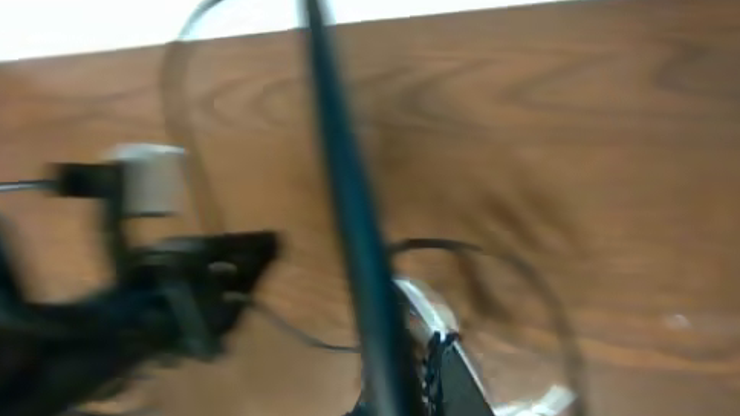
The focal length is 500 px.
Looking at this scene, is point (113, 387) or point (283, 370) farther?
point (283, 370)

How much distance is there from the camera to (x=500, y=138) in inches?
18.89

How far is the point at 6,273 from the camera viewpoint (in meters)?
0.213

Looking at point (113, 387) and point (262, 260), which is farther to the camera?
point (262, 260)

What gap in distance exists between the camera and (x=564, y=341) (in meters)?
0.406

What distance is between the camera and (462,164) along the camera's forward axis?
1.603ft

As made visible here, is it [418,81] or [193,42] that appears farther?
[193,42]

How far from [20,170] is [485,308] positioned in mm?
738

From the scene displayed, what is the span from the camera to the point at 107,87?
0.756 m

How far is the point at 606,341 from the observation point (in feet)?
1.288

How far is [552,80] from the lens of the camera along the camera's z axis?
47.3cm

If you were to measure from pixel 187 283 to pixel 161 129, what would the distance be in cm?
46.3

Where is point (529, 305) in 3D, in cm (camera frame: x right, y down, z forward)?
(14.1, 8.5, 42.6)

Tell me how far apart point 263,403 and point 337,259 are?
16.2 cm

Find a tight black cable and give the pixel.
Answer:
(357, 245)

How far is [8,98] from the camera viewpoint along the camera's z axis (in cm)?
85.9

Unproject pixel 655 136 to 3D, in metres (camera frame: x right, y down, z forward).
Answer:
(0.252, -0.063, 0.419)

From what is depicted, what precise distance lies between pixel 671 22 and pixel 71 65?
2.749ft
